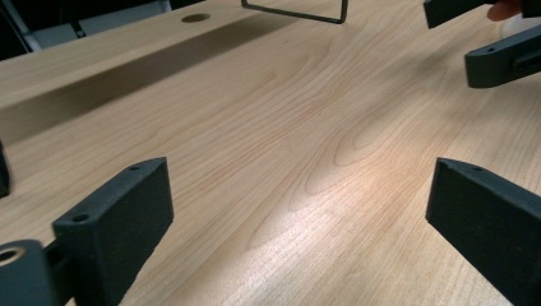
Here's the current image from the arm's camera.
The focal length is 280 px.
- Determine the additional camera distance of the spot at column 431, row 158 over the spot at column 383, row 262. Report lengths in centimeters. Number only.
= 3.5
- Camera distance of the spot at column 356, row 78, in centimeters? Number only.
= 18.6
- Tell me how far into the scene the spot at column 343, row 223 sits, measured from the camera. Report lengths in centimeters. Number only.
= 10.1
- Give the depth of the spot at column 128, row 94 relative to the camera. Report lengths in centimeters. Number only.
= 18.9
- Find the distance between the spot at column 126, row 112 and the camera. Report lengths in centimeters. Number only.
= 17.2
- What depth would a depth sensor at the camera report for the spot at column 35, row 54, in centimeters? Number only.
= 27.1
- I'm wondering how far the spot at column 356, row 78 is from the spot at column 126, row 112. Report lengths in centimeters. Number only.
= 15.0
